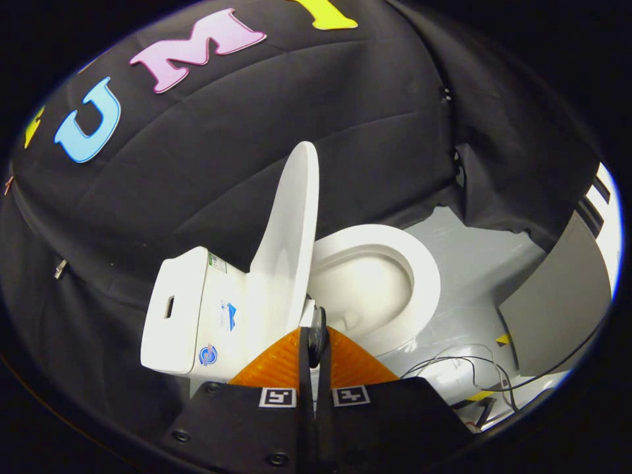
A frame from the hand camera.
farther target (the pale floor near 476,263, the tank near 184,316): The pale floor
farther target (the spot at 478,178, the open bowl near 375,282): The spot at 478,178
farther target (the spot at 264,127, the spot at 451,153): The spot at 451,153
